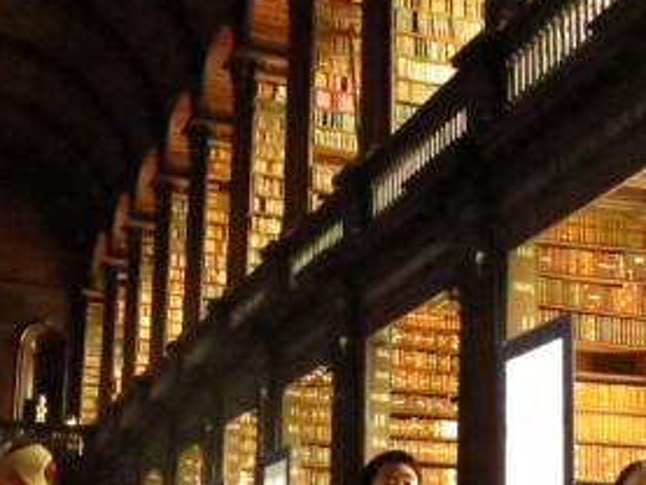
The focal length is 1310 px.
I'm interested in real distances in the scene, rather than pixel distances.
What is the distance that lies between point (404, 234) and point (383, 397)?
1.16 m

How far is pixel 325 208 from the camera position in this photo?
9.09 m

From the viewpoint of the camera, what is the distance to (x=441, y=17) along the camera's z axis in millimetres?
8964

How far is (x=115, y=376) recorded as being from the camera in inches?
718

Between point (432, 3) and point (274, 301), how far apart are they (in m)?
2.46

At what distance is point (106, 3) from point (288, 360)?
23.3 ft

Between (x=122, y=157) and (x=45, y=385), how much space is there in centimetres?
501

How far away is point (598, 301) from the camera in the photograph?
23.5 feet

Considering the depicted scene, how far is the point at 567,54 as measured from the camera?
5992 mm

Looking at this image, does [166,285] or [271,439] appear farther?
[166,285]

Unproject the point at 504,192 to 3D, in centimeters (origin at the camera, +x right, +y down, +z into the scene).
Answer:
(92, -25, 666)

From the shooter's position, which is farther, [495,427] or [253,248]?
[253,248]

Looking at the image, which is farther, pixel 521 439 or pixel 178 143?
pixel 178 143

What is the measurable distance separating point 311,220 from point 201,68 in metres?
4.54

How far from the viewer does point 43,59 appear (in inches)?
702

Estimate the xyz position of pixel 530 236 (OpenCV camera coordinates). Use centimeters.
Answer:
(101, -2, 644)

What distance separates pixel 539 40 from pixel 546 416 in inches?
76.7

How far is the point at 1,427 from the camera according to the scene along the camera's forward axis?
18.7 m

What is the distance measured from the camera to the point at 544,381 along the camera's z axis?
17.9 ft

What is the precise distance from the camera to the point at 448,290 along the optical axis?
713 cm

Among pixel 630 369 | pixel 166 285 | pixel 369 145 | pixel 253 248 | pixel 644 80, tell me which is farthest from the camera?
pixel 166 285

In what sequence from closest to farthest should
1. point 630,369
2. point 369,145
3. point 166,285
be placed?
point 630,369, point 369,145, point 166,285

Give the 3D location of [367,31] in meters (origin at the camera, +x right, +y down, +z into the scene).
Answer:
(0.29, -1.35, 8.69)
